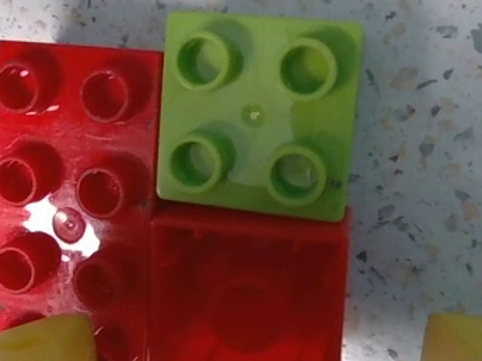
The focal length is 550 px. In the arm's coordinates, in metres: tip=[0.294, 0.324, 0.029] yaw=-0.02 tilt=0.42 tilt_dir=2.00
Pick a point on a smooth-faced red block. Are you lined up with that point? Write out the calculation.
Smooth-faced red block: at (248, 307)
Spot straight below the gripper: (258, 340)
Error right in the picture: about -0.001 m
Error up in the picture: about 0.007 m
Picture right, in the arm's axes = (cos(yaw), sin(yaw)) = (cos(-0.02), sin(-0.02)) = (1.000, -0.020)
Picture up, in the arm's axes = (-sin(yaw), cos(yaw)) = (0.020, 1.000)
Move = error right * picture right + error up * picture up = -0.001 * (1.000, -0.020) + 0.007 * (0.020, 1.000) = (-0.001, 0.007) m
Target = tip + move = (0.294, 0.324) + (-0.001, 0.007) = (0.293, 0.331) m
Distance to move = sqrt((-0.001)^2 + 0.007^2) = 0.007 m
Lined up (within 0.02 m)? 0.007 < 0.02, so yes
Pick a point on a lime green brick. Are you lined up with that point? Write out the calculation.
Lime green brick: at (262, 111)
Spot straight below the gripper: (258, 340)
Error right in the picture: about 0.001 m
Error up in the picture: about 0.039 m
Picture right, in the arm's axes = (cos(yaw), sin(yaw)) = (cos(-0.02), sin(-0.02)) = (1.000, -0.020)
Picture up, in the arm's axes = (-sin(yaw), cos(yaw)) = (0.020, 1.000)
Move = error right * picture right + error up * picture up = 0.001 * (1.000, -0.020) + 0.039 * (0.020, 1.000) = (0.002, 0.039) m
Target = tip + move = (0.294, 0.324) + (0.002, 0.039) = (0.296, 0.363) m
Distance to move = sqrt(0.002^2 + 0.039^2) = 0.039 m
Lined up (within 0.02 m)? 0.039 >= 0.02, so no
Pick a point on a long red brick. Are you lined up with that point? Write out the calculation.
Long red brick: at (73, 216)
Spot straight below the gripper: (258, 340)
Error right in the picture: about -0.033 m
Error up in the picture: about 0.020 m
Picture right, in the arm's axes = (cos(yaw), sin(yaw)) = (cos(-0.02), sin(-0.02)) = (1.000, -0.020)
Picture up, in the arm's axes = (-sin(yaw), cos(yaw)) = (0.020, 1.000)
Move = error right * picture right + error up * picture up = -0.033 * (1.000, -0.020) + 0.020 * (0.020, 1.000) = (-0.033, 0.021) m
Target = tip + move = (0.294, 0.324) + (-0.033, 0.021) = (0.261, 0.345) m
Distance to move = sqrt((-0.033)^2 + 0.021^2) = 0.039 m
Lined up (within 0.02 m)? 0.039 >= 0.02, so no
